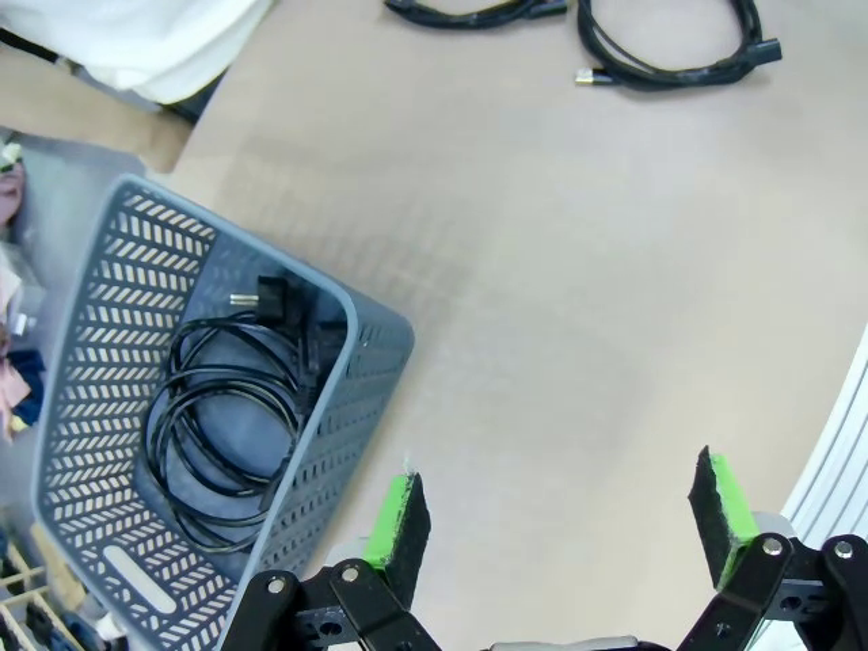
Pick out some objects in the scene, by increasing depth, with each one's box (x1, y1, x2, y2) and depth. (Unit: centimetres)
black cable: [576, 0, 783, 91], 30.2 cm
blue-gray plastic basket: [34, 176, 414, 651], 34.4 cm
black cable: [141, 312, 313, 553], 36.2 cm
white cloth: [0, 0, 271, 103], 38.3 cm

